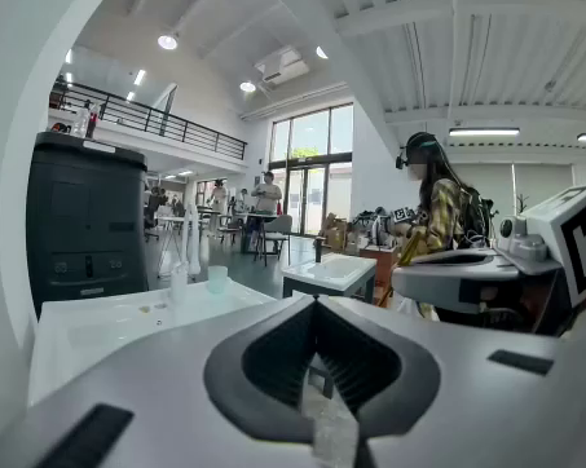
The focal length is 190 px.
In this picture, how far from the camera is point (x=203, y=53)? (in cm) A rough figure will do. 402
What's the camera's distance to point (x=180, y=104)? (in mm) 4668
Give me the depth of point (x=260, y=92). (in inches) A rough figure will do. 229
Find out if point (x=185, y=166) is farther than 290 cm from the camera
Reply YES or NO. YES
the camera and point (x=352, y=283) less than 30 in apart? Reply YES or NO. NO
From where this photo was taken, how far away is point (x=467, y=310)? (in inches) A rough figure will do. 4
